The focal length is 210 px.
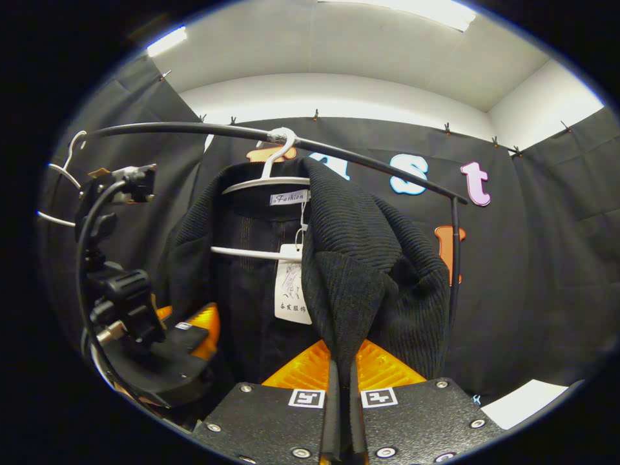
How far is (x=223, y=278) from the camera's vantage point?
0.856ft

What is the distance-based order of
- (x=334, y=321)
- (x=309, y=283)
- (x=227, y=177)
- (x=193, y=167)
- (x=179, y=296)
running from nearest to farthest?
(x=334, y=321)
(x=309, y=283)
(x=179, y=296)
(x=227, y=177)
(x=193, y=167)

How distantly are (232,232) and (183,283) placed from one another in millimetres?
101

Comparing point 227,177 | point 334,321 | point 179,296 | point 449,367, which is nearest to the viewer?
point 334,321

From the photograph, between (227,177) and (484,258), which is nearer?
(227,177)

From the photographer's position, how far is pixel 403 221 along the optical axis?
7.28 inches

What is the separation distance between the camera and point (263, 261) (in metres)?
0.254

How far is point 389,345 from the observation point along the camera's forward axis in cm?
14.0

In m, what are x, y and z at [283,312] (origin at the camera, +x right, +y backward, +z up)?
(-0.034, -0.230, -0.108)

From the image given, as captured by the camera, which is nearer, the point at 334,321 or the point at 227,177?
the point at 334,321

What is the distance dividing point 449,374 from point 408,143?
141.7cm

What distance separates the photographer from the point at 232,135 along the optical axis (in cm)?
25.6

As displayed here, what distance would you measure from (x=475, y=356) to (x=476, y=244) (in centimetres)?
68.4

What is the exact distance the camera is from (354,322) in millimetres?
110

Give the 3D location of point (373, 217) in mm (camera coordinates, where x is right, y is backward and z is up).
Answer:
(52, -162, 14)

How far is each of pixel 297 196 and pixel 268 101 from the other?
5.186ft

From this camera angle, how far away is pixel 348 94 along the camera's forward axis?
1.289m

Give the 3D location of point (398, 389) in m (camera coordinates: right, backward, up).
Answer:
(0.032, -0.054, -0.073)

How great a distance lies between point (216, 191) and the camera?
25.0cm

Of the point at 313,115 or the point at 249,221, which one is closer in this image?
the point at 249,221

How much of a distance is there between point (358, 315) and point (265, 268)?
0.536 feet

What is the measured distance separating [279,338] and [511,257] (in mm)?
1143

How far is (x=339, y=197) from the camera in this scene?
0.167 metres
